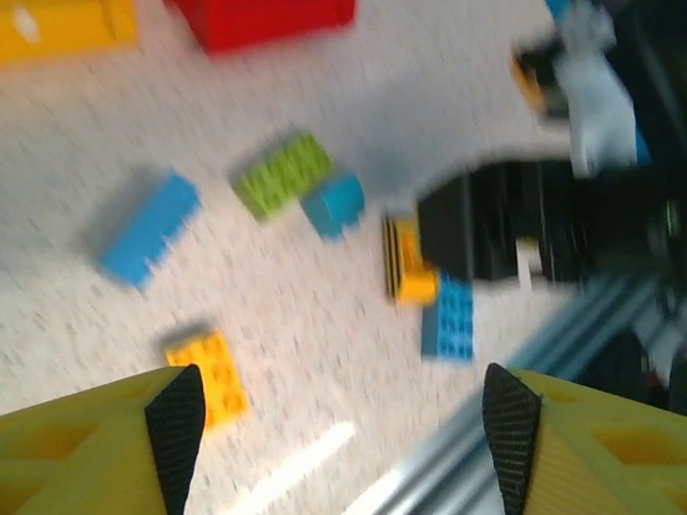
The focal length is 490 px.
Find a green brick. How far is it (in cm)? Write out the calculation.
Location: (301, 165)
Edges: (244, 203), (323, 150)
Span in pixels = sqrt((323 - 244)^2 + (203 - 150)^2) = 95 px
Real span ≈ 6.5 cm
Distance from the camera = focal length * real span / span in pixels = 490 * 6.5 / 95 = 33.5 cm
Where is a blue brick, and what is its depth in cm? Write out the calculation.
Location: (156, 227)
Edges: (118, 278), (192, 185)
Span in pixels = sqrt((192 - 118)^2 + (278 - 185)^2) = 119 px
Real span ≈ 6.3 cm
Distance from the camera = focal length * real span / span in pixels = 490 * 6.3 / 119 = 25.9 cm
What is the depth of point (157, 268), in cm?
28.1
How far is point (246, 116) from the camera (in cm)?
33.3
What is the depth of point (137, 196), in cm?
28.6
